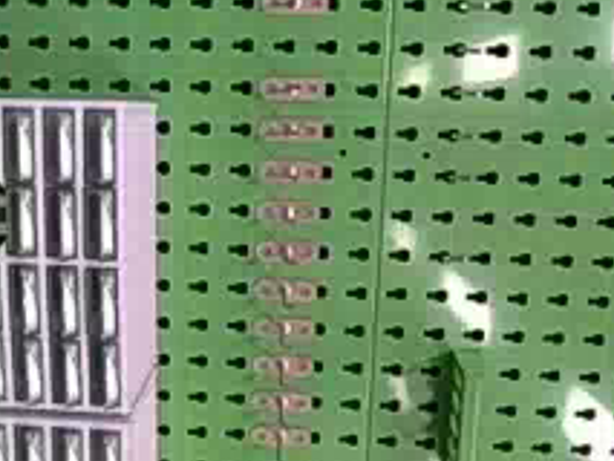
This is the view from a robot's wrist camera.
- Give me the depth of the spot at pixel 188,136. (in metres) Just the number.
= 0.747
- what is distance of the drawers seen at 30,295 to the camera
(in metres) Just the number.
= 0.621
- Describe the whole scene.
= A green panel with rows of dark keyhole-shaped slots fills the view, with a column of small pinkish pieces running down it. At the left is a pale, lilac-tinted unit divided into compartments. Bright reflections show on the right side of the panel, and a dark green piece sticks out near the bottom right.
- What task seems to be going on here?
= Unclear; no action is visible.
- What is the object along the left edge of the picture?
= It is a pale, lilac-tinted storage unit with a grid of compartments or small drawers.
- Estimate depth: the spot at pixel 136,223. (in metres) Just the number.
= 0.673
- whats closer to the camera the spot at pixel 439,33 or the spot at pixel 47,191
= spot at pixel 47,191
